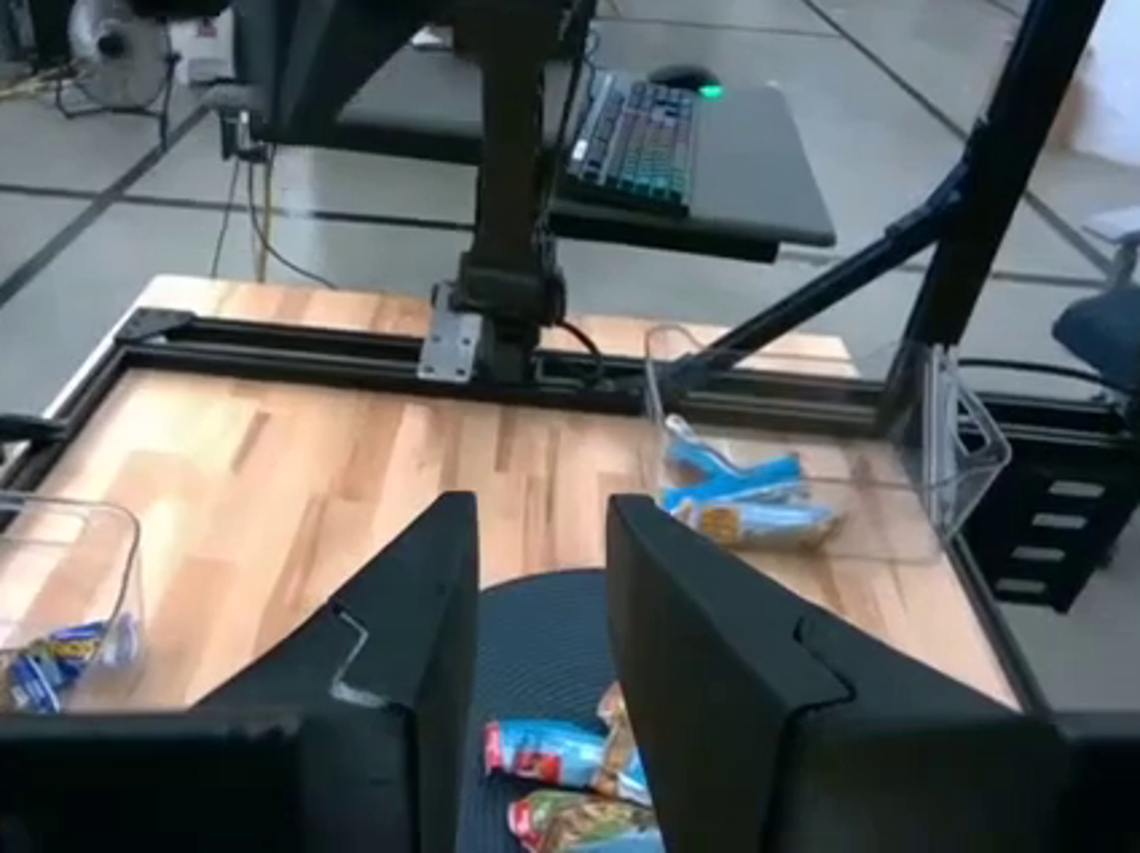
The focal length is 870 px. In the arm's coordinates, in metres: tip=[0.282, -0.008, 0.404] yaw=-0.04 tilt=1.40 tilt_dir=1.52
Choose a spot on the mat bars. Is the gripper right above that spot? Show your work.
Mat bars: at (553, 760)
Spot straight below the gripper: below the picture
Offset right in the picture ≈ 0.067 m
Offset up in the picture ≈ 0.235 m
Picture right, in the arm's axes = (cos(yaw), sin(yaw)) = (cos(-0.04), sin(-0.04)) = (0.999, -0.040)
Picture up, in the arm's axes = (-sin(yaw), cos(yaw)) = (0.040, 0.999)
Move = offset right × picture right + offset up × picture up = 0.067 × (0.999, -0.040) + 0.235 × (0.040, 0.999) = (0.076, 0.232) m
Goal = tip + move = (0.282, -0.008) + (0.076, 0.232) = (0.358, 0.224) m
Length of the move = √(0.076² + 0.232²) = 0.244 m
Lined up (within 0.02 m)? 0.244 ≥ 0.02, so no
